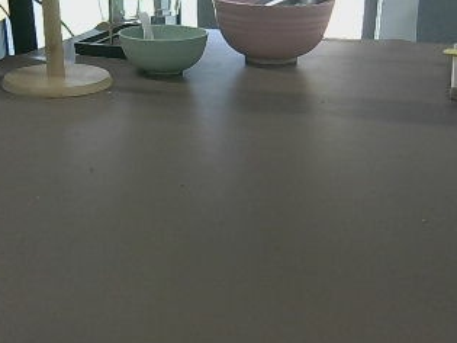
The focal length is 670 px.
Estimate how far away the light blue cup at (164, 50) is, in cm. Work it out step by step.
True size: about 11.3 cm
Endpoints: (124, 50), (202, 50)
Size in pixels = 202 - 124 = 78 px
Distance from the camera = focal length * true size / size in pixels = 670 * 11.3 / 78 = 97.1 cm
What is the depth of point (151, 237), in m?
0.512
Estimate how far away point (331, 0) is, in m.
1.033
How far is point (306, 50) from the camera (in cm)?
105.3
